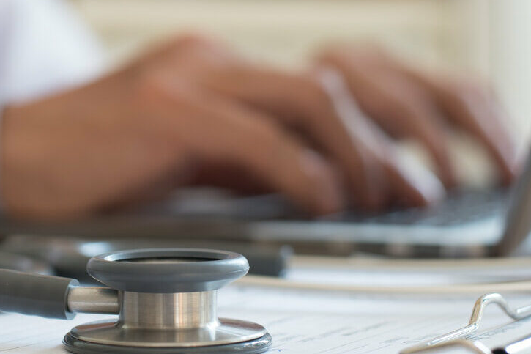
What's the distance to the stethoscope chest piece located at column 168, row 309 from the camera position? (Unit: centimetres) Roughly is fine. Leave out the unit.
30

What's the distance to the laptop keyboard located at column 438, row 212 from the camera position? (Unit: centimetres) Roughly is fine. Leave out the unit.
59

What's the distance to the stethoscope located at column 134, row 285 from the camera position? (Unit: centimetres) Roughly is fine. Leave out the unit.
30

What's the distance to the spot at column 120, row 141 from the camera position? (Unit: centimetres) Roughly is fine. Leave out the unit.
63

